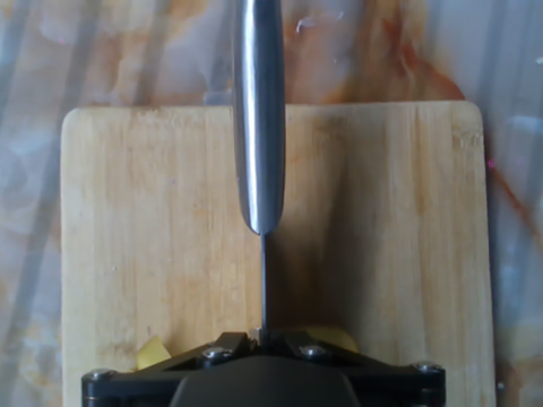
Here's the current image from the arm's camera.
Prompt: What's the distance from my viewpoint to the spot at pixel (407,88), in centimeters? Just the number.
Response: 30.6

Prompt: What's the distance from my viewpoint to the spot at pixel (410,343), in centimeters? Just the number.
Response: 28.3

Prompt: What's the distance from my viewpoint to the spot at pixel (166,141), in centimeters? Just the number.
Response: 27.8

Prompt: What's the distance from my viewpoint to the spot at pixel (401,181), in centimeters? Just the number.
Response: 28.6

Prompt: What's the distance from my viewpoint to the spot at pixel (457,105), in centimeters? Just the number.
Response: 28.9

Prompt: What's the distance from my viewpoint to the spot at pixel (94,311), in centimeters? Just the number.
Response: 27.1

